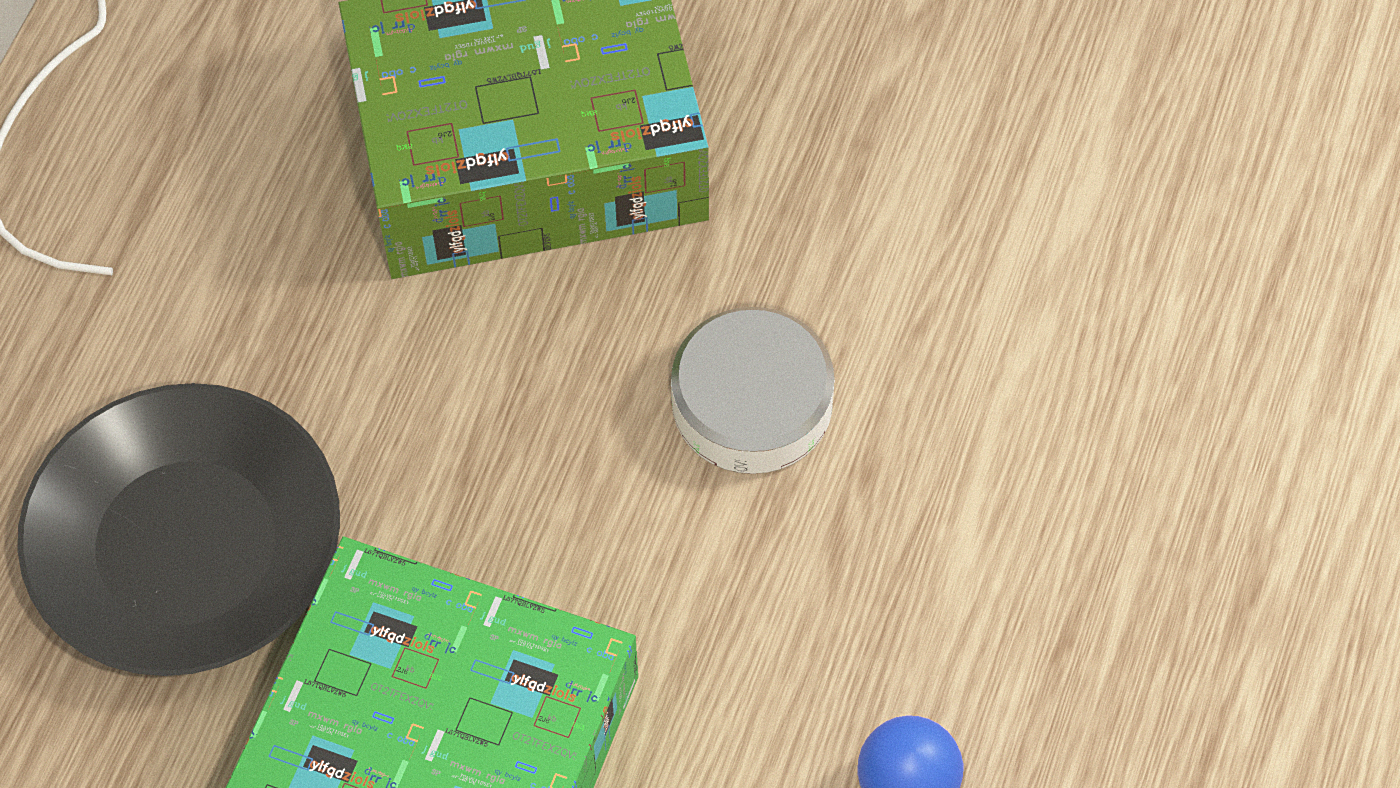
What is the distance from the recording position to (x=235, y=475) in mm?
1526

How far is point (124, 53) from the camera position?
65.13 inches

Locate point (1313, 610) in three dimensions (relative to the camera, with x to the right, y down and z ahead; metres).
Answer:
(0.313, 0.111, 1.491)

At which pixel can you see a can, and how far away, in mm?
(752, 390), 1512 mm

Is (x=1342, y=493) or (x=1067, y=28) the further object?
(x=1067, y=28)

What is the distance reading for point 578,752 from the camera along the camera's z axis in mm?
1399

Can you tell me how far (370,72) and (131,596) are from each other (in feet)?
0.999

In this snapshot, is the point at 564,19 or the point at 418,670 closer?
the point at 418,670

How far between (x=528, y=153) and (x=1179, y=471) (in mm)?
380

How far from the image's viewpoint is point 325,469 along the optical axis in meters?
1.505

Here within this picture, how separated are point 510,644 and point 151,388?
253 mm

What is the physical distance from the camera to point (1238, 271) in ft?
5.195

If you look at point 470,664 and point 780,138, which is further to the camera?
point 780,138

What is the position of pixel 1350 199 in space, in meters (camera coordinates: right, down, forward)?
(0.357, -0.107, 1.604)

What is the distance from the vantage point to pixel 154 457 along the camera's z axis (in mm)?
1529

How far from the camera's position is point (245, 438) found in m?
1.527

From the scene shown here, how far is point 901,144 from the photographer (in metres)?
1.623

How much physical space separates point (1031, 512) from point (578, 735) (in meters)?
0.277
